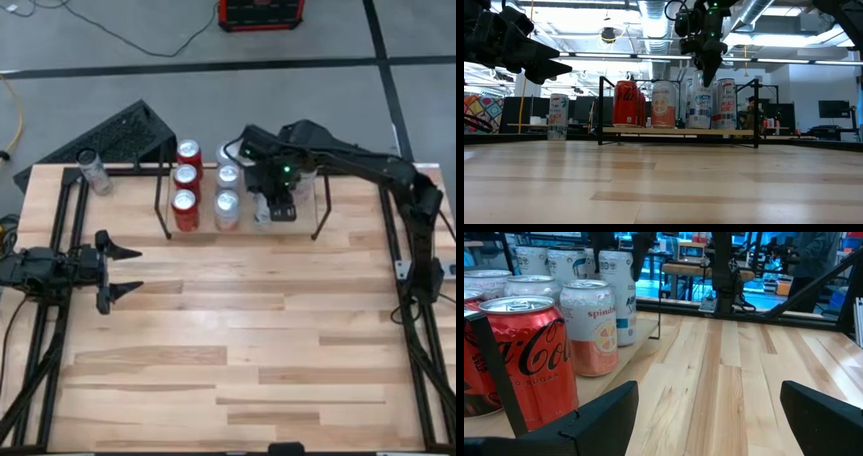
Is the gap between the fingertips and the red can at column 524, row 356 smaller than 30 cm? yes
